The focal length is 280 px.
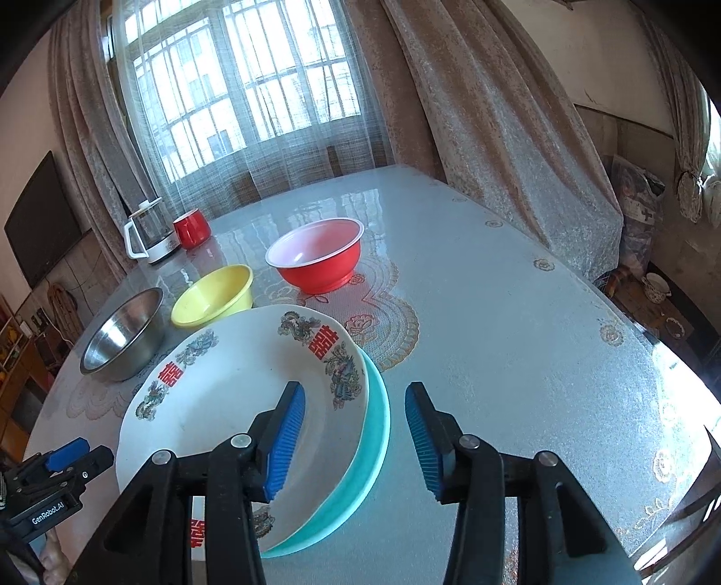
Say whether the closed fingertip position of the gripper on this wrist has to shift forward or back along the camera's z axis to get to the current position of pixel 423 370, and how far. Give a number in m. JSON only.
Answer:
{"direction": "forward", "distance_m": 0.074}

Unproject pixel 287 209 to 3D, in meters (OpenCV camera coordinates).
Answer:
(-0.162, -0.253, 0.624)

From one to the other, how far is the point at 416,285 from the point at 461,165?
2.259ft

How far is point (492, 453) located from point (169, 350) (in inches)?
14.44

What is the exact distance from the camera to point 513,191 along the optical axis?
73.8cm

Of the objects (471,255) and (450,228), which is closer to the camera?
(471,255)

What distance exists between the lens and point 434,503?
0.418 ft

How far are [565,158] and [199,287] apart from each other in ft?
4.015

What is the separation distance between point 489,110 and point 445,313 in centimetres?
80.2

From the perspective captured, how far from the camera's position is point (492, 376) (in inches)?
7.18

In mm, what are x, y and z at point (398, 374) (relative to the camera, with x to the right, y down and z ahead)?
(33, 46, 205)

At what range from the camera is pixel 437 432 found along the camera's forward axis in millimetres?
80

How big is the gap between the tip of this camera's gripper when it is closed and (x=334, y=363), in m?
0.040

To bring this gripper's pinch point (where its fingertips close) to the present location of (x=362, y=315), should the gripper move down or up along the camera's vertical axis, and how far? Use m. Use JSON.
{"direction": "up", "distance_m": 0.035}

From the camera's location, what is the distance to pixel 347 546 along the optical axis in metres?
0.117

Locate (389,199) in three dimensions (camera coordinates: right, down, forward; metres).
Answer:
(0.068, -0.229, 0.515)

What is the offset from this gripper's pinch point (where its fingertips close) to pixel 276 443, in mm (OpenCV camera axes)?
(-25, 3, -53)

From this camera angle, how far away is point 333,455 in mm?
122

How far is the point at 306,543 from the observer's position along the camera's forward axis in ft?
0.363

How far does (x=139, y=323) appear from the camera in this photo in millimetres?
339

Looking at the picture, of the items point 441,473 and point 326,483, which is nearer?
point 441,473

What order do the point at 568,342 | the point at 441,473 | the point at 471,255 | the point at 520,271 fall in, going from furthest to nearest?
1. the point at 471,255
2. the point at 520,271
3. the point at 568,342
4. the point at 441,473

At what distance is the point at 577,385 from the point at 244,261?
481 mm

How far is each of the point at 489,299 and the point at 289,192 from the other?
71.4 centimetres

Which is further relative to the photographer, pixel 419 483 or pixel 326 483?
pixel 419 483

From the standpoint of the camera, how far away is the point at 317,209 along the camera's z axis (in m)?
0.565

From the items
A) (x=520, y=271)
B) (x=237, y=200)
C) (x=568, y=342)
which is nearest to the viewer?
(x=568, y=342)
